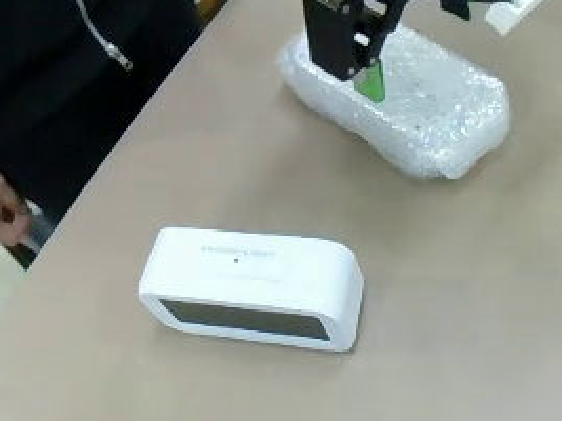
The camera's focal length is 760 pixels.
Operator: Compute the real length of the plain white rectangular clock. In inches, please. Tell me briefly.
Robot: A ruler laid along the plain white rectangular clock would read about 5.4 in.
